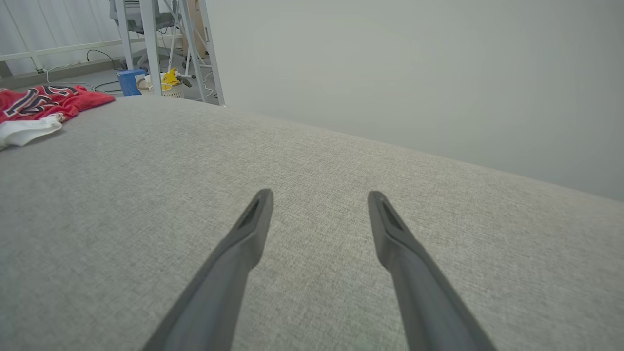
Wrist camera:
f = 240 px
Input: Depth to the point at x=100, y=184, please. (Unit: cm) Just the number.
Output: 19.8
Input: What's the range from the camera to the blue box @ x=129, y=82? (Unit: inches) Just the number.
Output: 56.3
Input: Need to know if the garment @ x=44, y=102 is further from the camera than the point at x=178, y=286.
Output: yes
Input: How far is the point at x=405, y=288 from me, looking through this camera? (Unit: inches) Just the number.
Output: 2.7
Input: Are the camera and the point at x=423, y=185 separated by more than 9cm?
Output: yes
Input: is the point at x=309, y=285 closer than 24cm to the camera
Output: yes
